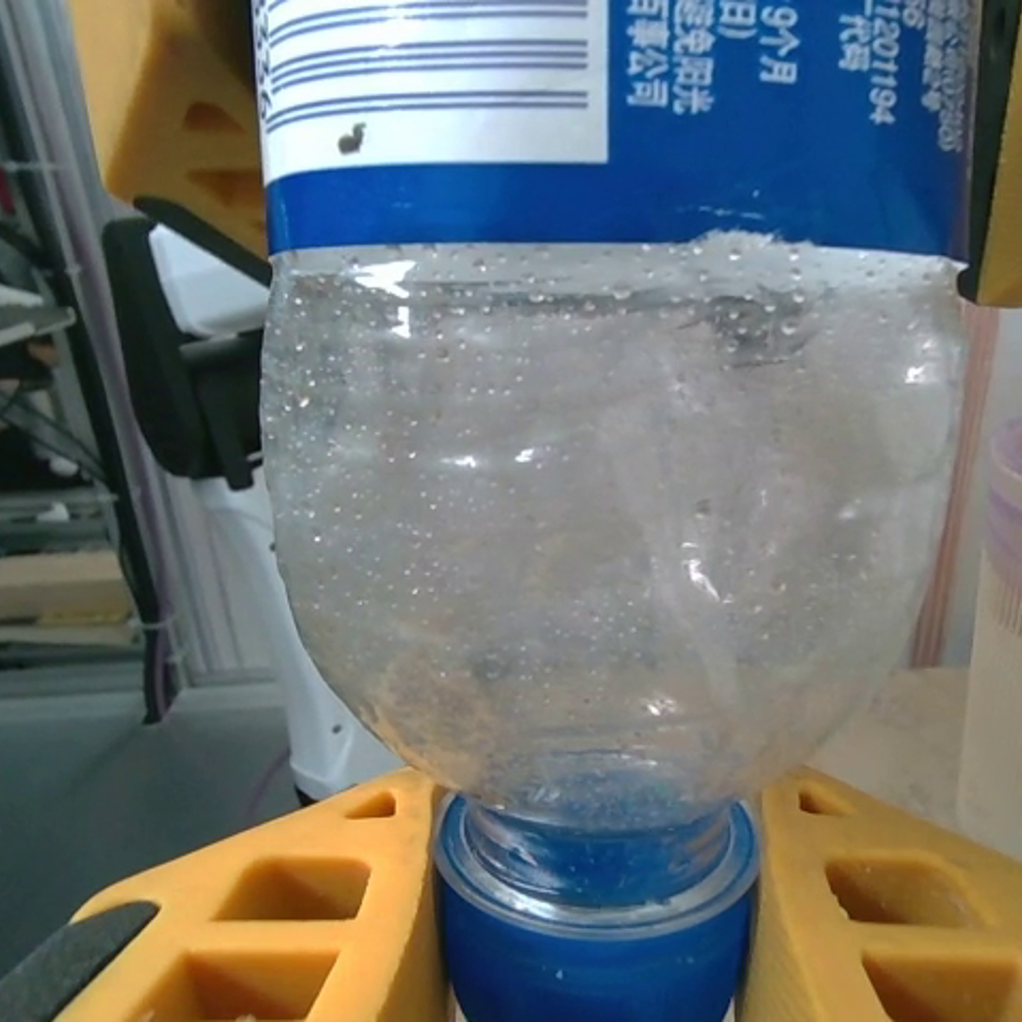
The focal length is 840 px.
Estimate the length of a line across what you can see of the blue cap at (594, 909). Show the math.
Physical size ≈ 2.5 cm
Edges: (441, 909), (752, 909)
Size in the image = 752 - 441 = 311 px
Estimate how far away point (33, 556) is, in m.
1.009
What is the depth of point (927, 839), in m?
0.069
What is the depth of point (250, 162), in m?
0.076
